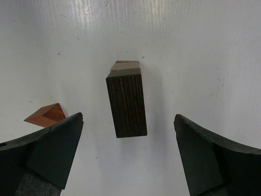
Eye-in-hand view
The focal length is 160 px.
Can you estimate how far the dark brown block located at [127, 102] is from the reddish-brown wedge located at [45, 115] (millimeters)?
126

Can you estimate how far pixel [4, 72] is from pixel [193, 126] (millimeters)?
255

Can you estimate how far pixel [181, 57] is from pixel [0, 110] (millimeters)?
278

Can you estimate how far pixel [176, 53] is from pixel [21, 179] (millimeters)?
198

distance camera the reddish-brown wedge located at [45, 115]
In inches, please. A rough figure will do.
8

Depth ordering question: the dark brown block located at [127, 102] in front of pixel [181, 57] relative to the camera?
Yes

